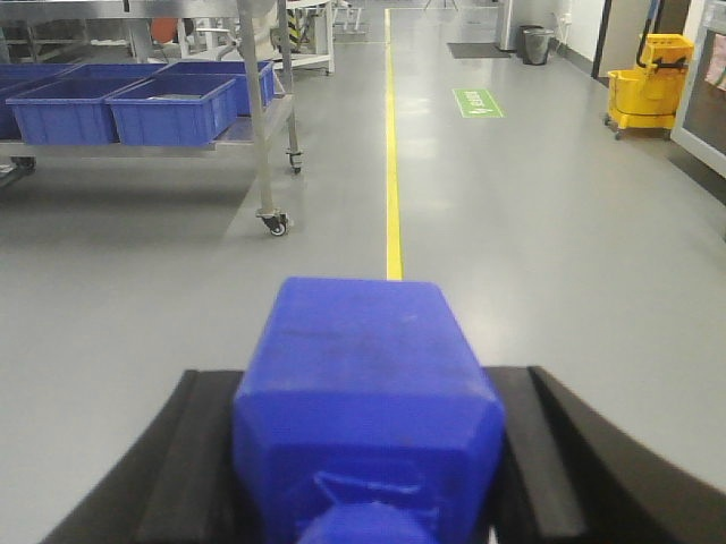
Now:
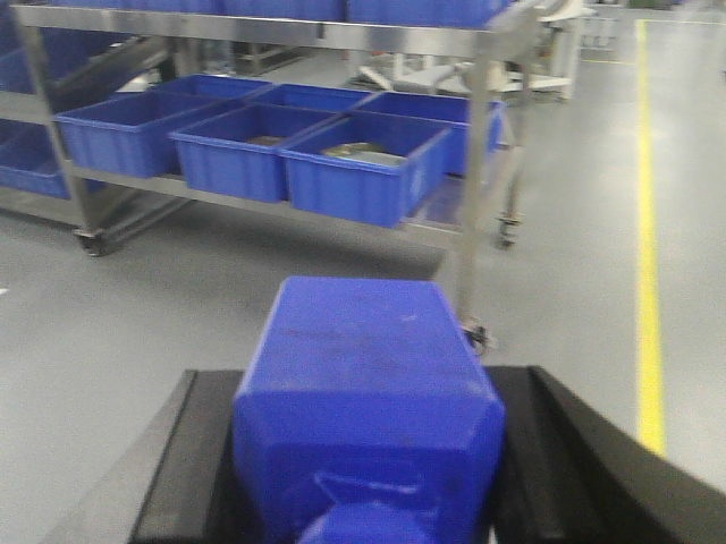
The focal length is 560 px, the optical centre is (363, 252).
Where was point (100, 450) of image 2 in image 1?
[71, 407]
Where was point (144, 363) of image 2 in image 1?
[101, 334]
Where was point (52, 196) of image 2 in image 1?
out of view
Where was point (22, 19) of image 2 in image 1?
out of view
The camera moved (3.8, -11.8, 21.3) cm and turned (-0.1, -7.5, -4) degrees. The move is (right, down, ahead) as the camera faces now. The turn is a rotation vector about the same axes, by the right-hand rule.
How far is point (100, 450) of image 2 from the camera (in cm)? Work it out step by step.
In image 1: (71, 407)
Lens distortion: small
Corrected for the turn = (71, 407) rotated by (0.1, 7.5, 4) degrees = (150, 380)
Disparity in y = 380 − 450 = -70 px
Pixels from centre = 380 − 252 = 128 px
Depth = (focal length × move down − pixels from centre × move ahead) ÷ disparity = (560 × (-11.8) − 128 × 21.3) ÷ (-70) = (-6608 − 2726.4) ÷ (-70) = -9334.4 ÷ (-70) = 133.3 cm
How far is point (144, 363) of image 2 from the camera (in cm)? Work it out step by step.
In image 1: (101, 334)
Lens distortion: small
Corrected for the turn = (101, 334) rotated by (0.1, 7.5, 4) degrees = (181, 314)
Disparity in y = 314 − 363 = -49 px
Pixels from centre = 314 − 252 = 62 px
Depth = (focal length × move down − pixels from centre × move ahead) ÷ disparity = (560 × (-11.8) − 62 × 21.3) ÷ (-49) = (-6608 − 1320.6) ÷ (-49) = -7928.6 ÷ (-49) = 161.8 cm
